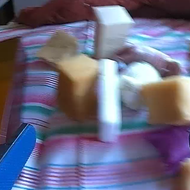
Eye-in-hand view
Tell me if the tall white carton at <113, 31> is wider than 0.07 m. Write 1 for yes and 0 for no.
0
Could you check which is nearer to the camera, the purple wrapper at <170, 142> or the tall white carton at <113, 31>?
The purple wrapper, it seems.
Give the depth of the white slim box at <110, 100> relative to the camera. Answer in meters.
Roughly 0.203 m.
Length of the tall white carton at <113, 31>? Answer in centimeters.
It measures roughly 8.3 cm.
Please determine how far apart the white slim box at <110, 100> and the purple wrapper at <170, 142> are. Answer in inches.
Close to 3.4 in.
